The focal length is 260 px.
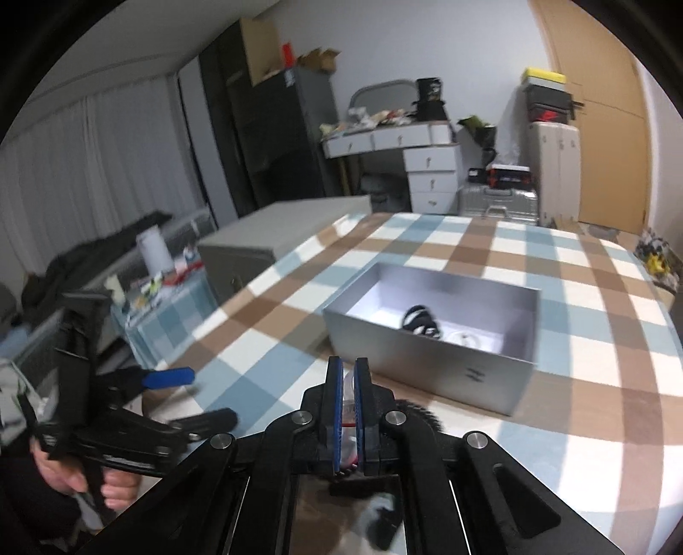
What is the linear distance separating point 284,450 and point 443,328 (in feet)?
0.790

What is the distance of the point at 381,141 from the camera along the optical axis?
1523 mm

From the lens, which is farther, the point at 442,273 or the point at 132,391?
the point at 442,273

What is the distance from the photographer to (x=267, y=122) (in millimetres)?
1809

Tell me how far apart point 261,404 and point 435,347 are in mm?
170

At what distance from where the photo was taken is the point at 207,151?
2.356 meters

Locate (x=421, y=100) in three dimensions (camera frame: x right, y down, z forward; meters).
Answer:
(0.463, -1.254, 1.302)

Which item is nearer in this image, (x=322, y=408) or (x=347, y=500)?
(x=322, y=408)

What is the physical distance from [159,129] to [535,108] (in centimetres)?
385.7

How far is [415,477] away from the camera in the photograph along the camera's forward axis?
0.173ft

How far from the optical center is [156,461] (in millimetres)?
103

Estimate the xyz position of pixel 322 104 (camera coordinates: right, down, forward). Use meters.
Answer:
(-0.225, -1.586, 1.747)

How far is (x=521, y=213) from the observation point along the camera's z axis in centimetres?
114.2

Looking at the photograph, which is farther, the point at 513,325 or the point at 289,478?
the point at 513,325

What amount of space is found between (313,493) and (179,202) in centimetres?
366.6

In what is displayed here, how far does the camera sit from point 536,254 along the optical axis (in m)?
0.364

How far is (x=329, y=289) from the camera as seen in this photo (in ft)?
1.295

